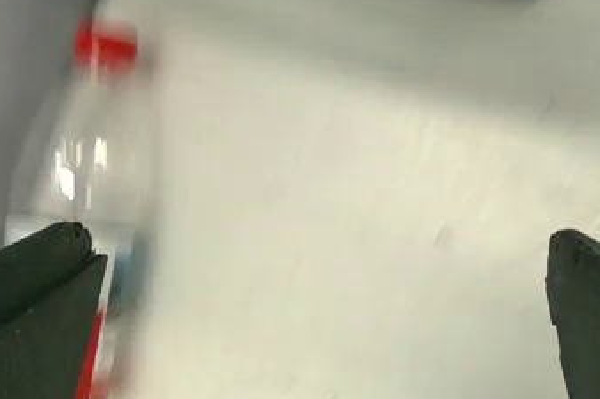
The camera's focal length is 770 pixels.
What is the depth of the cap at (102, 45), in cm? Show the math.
Physical size ≈ 3.3 cm
Edges: (74, 42), (136, 49)
Size in the image = √((136 − 74)² + (49 − 42)²) = 62 px
Depth = focal length × physical size / size in the image = 770 × 3.3 / 62 = 41.0 cm
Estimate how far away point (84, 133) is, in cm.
44.4
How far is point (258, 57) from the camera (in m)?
0.418
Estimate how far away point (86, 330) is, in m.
0.143
